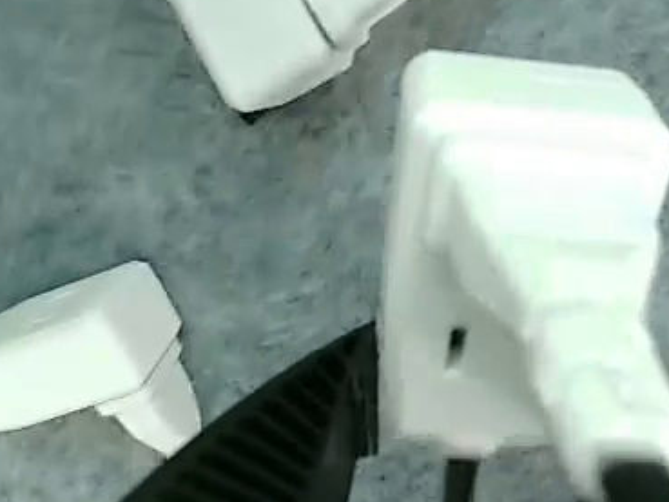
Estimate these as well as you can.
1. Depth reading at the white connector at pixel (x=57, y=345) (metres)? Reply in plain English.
Around 0.178 meters.
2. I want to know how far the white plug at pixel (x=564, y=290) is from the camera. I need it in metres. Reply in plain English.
Approximately 0.082 meters.
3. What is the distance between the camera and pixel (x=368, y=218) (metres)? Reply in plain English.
Estimated at 0.182 meters.
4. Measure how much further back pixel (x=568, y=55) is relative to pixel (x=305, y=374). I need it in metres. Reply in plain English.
Estimated 0.042 meters.
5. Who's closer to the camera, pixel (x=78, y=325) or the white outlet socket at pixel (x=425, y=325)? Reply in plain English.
The closer one is the white outlet socket at pixel (x=425, y=325).
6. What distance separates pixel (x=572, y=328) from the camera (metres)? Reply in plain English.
I'd estimate 0.079 meters.
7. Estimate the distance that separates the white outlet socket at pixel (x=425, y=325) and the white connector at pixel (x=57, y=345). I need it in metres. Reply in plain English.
About 0.099 meters, straight-line.
